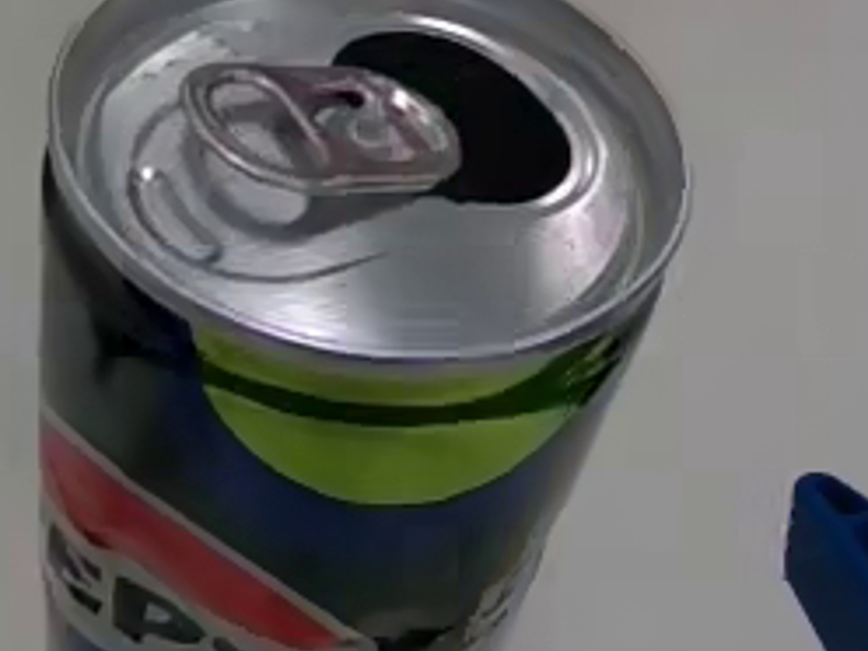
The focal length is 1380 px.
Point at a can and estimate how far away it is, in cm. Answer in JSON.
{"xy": [327, 316], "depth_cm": 9.8}
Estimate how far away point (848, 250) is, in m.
0.256
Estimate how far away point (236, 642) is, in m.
0.122
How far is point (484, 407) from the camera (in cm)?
10.0
